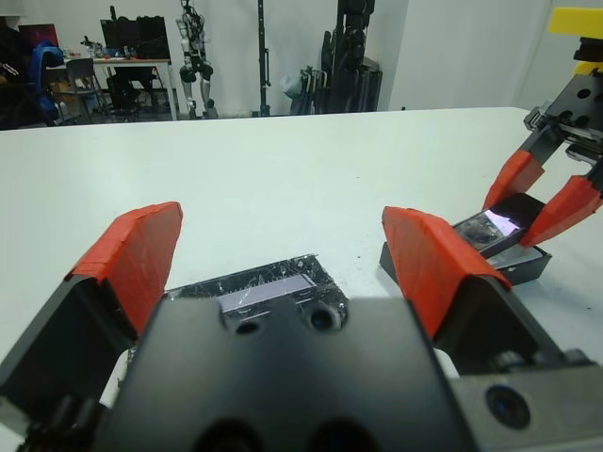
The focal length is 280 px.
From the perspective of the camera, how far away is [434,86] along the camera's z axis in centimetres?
205.6

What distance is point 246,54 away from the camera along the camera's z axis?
8.720 ft

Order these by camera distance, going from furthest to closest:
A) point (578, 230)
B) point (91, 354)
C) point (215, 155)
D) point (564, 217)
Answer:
point (215, 155) → point (578, 230) → point (564, 217) → point (91, 354)

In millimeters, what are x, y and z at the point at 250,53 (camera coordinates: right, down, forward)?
(-313, -1726, 2660)

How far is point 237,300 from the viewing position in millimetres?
158

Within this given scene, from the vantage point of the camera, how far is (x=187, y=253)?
0.769ft

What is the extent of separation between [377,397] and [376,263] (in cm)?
19.8

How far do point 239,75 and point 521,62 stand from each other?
2.269 metres

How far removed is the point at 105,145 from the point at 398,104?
2.216 meters

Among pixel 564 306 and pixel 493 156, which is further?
pixel 493 156

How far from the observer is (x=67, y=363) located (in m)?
0.065

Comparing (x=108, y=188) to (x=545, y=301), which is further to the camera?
(x=108, y=188)

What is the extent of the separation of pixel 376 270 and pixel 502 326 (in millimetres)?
160

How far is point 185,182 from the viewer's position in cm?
34.7

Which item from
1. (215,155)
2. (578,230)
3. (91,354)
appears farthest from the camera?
(215,155)

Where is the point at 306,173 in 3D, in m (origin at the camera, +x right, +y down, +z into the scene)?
(0.031, -0.084, 0.375)

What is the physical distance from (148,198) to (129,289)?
10.10 inches

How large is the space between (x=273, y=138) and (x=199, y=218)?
0.275 meters

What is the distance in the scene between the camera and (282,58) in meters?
2.673

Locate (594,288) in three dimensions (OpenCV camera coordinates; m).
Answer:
(0.249, 0.042, 0.219)

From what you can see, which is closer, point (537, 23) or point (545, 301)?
point (545, 301)

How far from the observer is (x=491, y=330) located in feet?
0.228

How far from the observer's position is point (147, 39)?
2.443 meters
